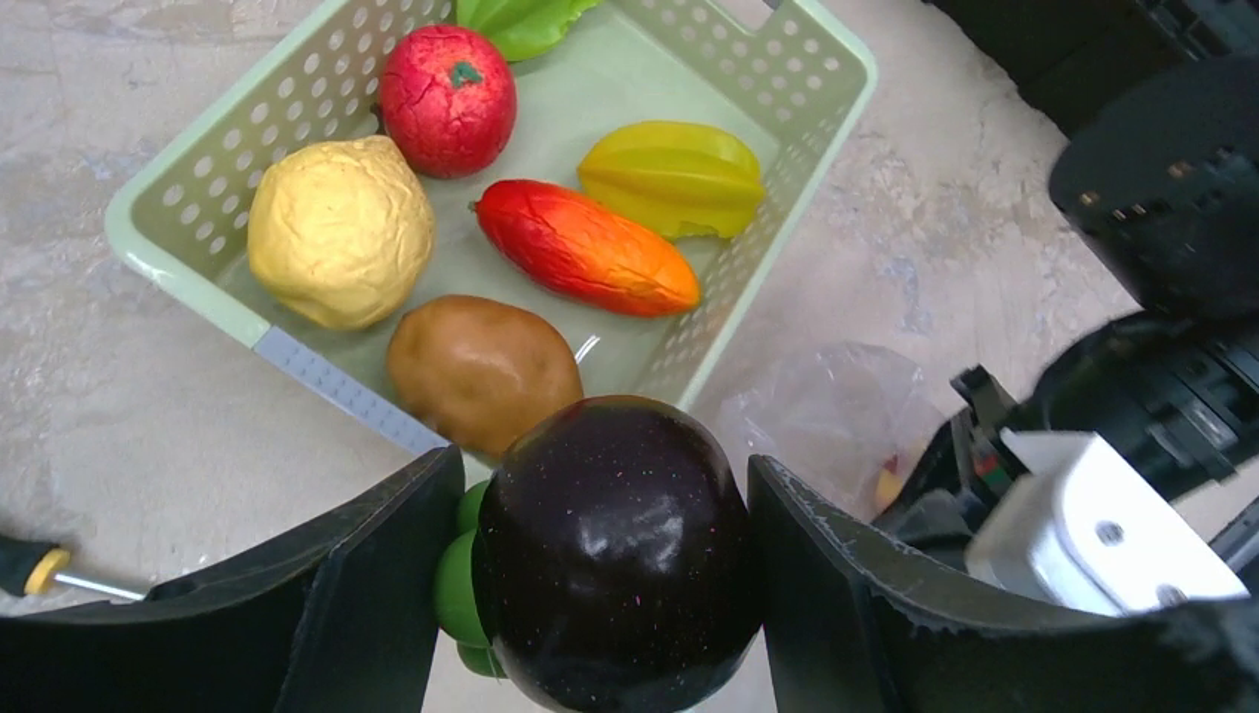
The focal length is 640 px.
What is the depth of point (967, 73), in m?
0.48
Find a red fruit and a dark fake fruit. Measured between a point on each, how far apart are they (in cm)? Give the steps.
Red fruit: at (447, 85), depth ≈ 27.6 cm
Dark fake fruit: at (613, 550), depth ≈ 10.3 cm
Difference across the image ≈ 16.9 cm
Depth difference = 27.6 - 10.3 = 17.3 cm
Distance = √(difference across the image² + depth difference²) = √(16.9² + 17.3²) = 24.2 cm
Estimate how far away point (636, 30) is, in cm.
38.7
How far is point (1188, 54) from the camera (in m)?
0.40
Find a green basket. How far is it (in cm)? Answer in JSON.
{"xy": [658, 58], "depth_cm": 38.9}
